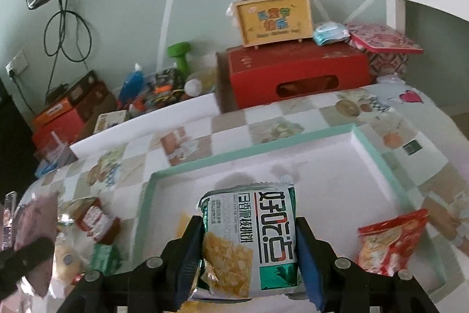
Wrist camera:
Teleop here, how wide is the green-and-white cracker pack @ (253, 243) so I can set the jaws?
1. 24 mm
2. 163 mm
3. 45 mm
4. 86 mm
3.
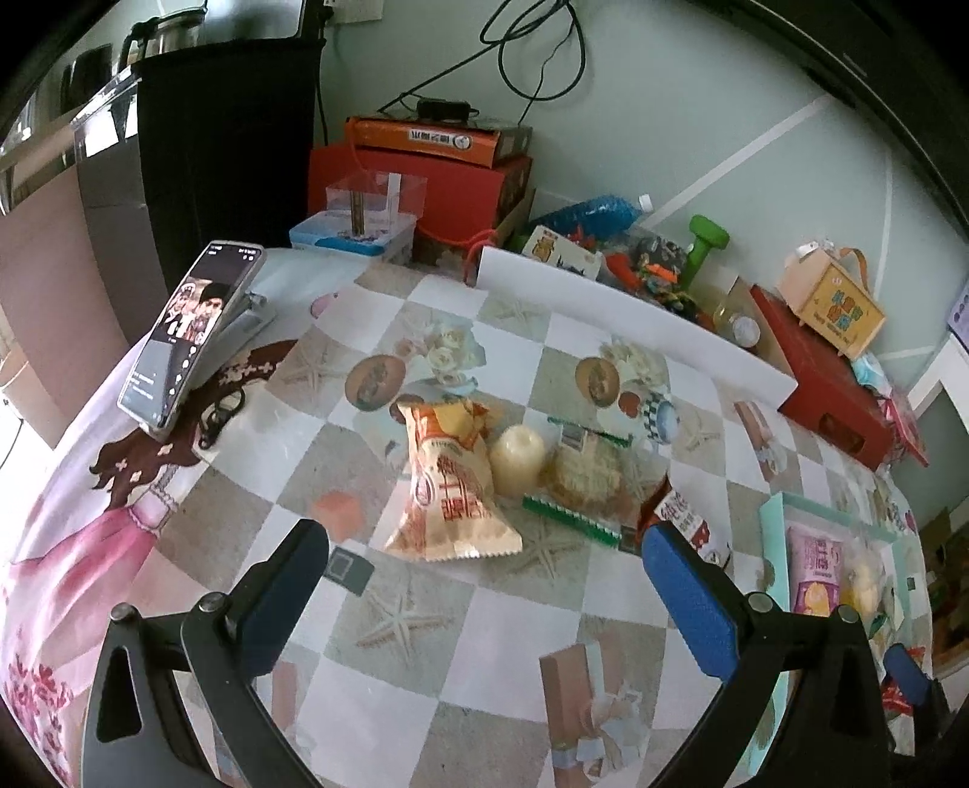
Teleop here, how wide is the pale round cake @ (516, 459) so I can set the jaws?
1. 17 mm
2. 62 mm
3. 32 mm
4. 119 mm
3.
